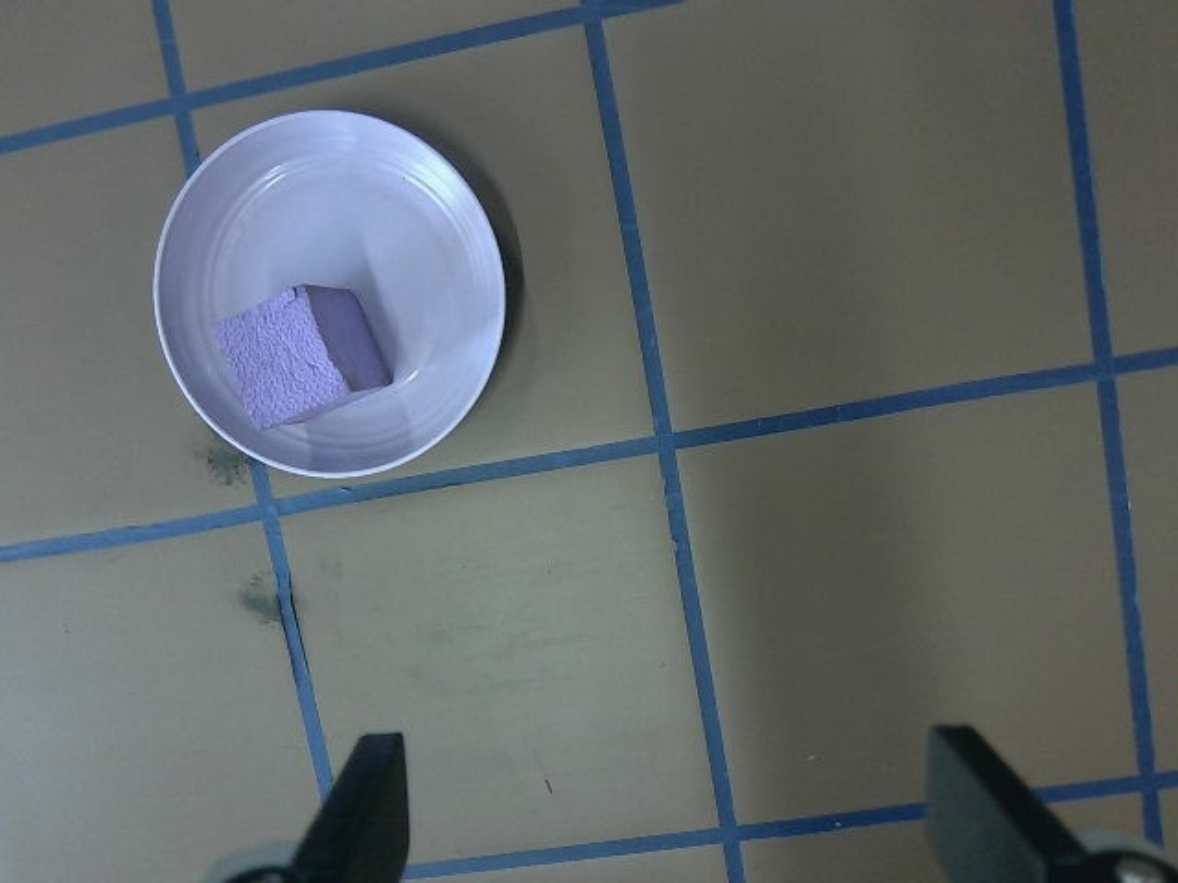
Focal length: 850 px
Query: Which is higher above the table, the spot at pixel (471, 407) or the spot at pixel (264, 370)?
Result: The spot at pixel (264, 370)
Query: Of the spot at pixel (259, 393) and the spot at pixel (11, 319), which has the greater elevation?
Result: The spot at pixel (259, 393)
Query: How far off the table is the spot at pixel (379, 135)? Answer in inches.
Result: 0.7 in
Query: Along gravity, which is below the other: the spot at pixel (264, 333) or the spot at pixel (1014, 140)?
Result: The spot at pixel (1014, 140)
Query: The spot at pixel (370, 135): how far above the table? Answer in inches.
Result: 0.7 in
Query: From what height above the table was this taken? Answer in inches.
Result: 19.0 in
